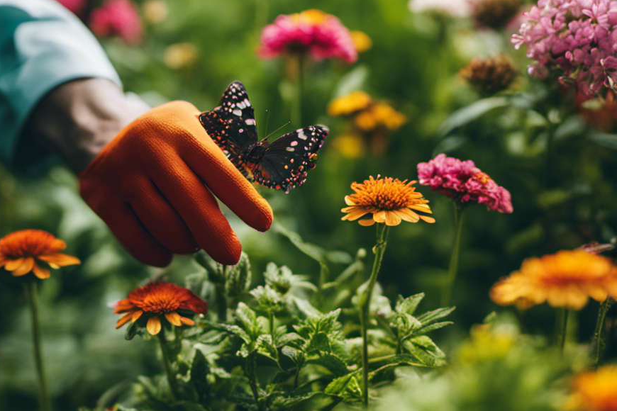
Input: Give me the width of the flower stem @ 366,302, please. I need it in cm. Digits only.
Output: 0.5
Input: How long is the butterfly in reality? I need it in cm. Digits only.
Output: 7.8
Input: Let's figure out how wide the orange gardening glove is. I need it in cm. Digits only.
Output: 10.7
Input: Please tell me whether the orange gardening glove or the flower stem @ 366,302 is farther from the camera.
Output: orange gardening glove
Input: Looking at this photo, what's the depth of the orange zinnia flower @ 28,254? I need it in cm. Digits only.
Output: 58.1
